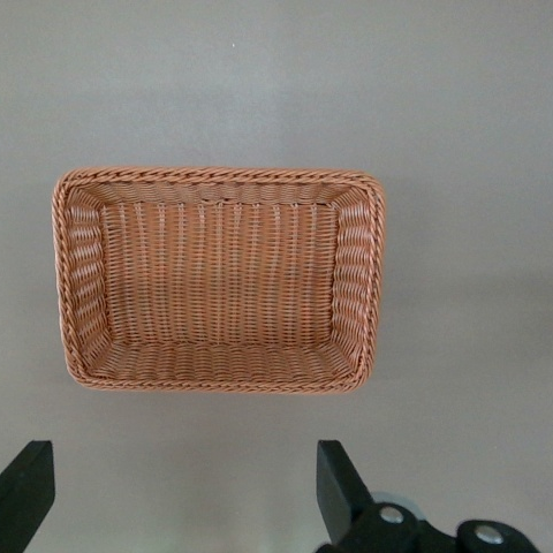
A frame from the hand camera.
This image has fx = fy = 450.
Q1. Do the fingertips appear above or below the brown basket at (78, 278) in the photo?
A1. below

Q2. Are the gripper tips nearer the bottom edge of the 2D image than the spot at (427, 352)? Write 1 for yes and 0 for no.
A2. 1

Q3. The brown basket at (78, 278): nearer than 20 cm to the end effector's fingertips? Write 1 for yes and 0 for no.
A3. 0

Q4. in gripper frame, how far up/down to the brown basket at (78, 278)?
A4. 3.7 cm up

